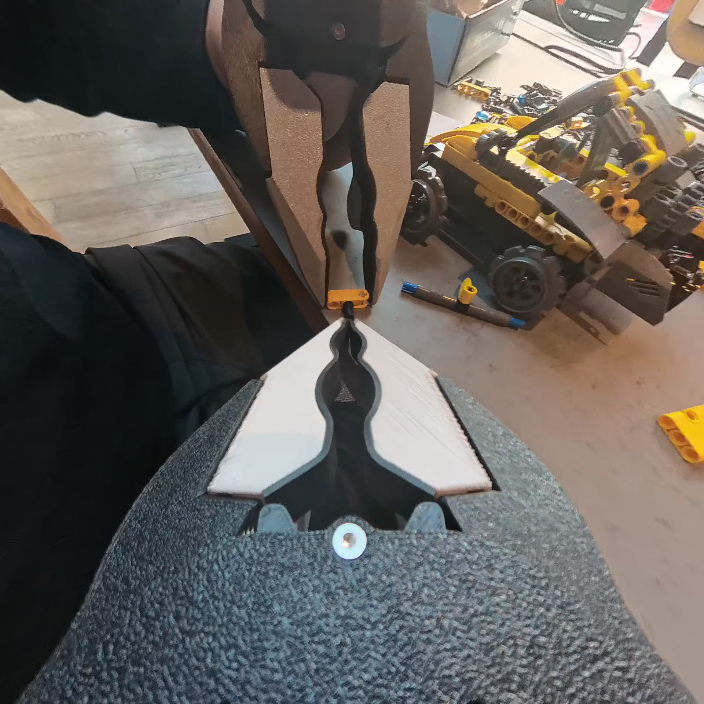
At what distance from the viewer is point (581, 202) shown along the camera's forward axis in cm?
13.4

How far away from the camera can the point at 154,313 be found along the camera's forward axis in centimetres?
24.7

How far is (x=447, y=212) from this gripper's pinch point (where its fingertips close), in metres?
0.106

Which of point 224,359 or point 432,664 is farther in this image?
point 224,359

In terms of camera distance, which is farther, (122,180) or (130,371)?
(122,180)

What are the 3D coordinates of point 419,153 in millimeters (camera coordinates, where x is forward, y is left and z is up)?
(147, -33, 98)

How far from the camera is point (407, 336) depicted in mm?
162

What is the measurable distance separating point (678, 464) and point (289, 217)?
22.0 cm

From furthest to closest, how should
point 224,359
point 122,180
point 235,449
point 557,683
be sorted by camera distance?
point 122,180
point 224,359
point 235,449
point 557,683

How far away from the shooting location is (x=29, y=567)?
0.113 meters

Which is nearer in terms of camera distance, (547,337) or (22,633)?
(22,633)

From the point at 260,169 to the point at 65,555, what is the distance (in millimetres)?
251

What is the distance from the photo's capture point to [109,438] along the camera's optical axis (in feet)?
0.496

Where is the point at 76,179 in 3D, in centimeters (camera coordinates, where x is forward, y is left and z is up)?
(121.8, 113.6, 71.3)

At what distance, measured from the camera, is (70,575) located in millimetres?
129

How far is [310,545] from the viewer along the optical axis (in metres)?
0.051

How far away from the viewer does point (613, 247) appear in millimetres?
129

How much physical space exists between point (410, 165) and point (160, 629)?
0.178 m

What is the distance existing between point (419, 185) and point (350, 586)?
193mm

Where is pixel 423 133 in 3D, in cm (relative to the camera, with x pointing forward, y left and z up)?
(14.5, -3.5, 10.7)

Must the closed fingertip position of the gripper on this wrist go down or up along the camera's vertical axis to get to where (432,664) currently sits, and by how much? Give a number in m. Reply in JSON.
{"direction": "down", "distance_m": 0.055}

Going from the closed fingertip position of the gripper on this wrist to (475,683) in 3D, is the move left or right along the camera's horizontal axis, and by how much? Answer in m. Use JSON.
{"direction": "right", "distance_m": 0.016}

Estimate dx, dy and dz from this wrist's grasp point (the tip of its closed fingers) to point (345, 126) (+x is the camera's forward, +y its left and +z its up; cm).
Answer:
(1.0, 0.3, 11.0)

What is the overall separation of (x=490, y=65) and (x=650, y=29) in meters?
2.788

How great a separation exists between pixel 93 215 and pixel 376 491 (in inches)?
60.81

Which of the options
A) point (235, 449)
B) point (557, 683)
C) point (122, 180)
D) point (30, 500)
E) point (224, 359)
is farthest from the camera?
point (122, 180)

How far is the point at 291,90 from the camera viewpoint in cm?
12.6
